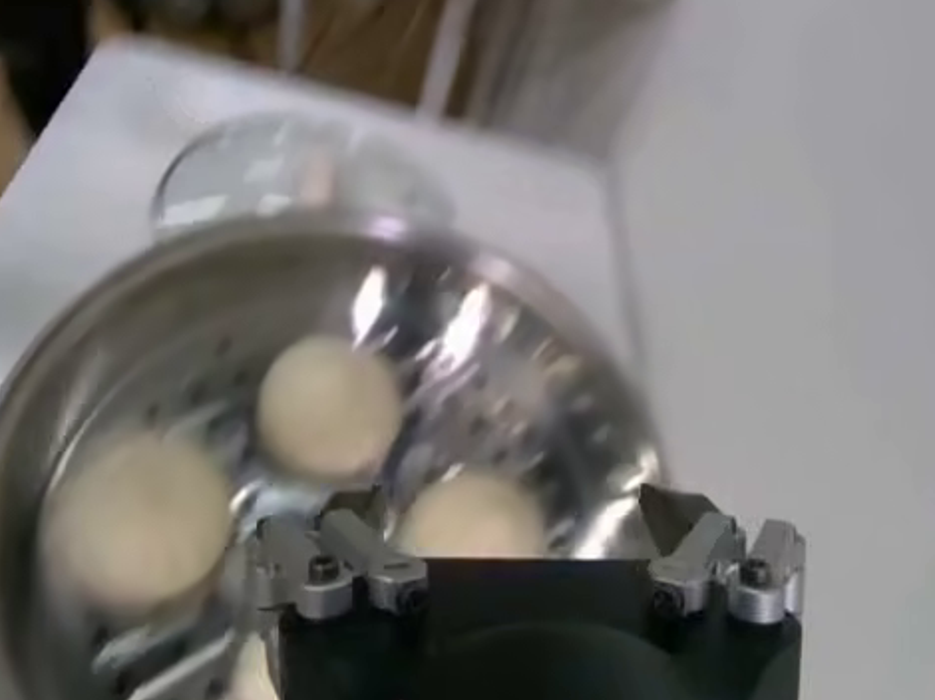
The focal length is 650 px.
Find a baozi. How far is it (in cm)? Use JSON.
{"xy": [327, 404], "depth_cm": 33.2}
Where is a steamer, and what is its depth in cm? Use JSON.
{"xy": [42, 394], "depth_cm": 27.3}
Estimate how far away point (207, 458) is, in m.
0.312
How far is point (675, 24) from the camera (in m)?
0.735
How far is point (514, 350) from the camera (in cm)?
39.9
